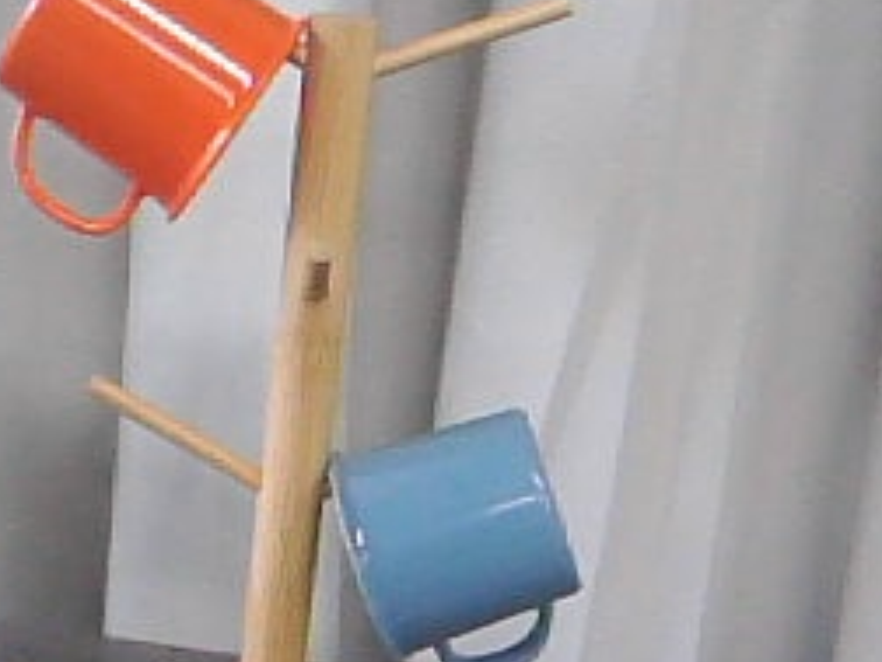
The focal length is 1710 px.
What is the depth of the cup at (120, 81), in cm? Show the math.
True size ≈ 6.9 cm
Edges: (21, 15), (222, 149)
Apparent size = √((222 − 21)² + (149 − 15)²) = 242 px
Distance = focal length × true size ÷ apparent size = 1710 × 6.9 ÷ 242 = 48.8 cm
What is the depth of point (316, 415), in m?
0.554
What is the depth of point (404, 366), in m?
0.735
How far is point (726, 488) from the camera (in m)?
0.709
